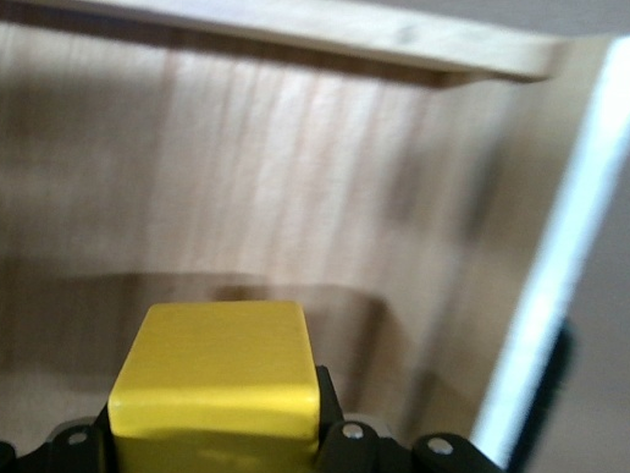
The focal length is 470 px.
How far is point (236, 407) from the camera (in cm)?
11.5
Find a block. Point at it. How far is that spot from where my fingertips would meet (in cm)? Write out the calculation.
Where the fingertips would meet: pixel (227, 389), depth ≈ 16.4 cm
Block: pixel (213, 391), depth ≈ 11.7 cm
Forward = object depth − fingertip depth = 11.7 − 16.4 = -4.7 cm
Right of the fingertips ≈ 0.0 cm
Down from the fingertips ≈ -1.6 cm
Straight-line distance = √(forward² + right² + down²) = √((-4.7)² + 0.0² + (-1.6)²) = 5.0 cm
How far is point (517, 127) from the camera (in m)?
0.140
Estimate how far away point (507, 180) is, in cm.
14.1
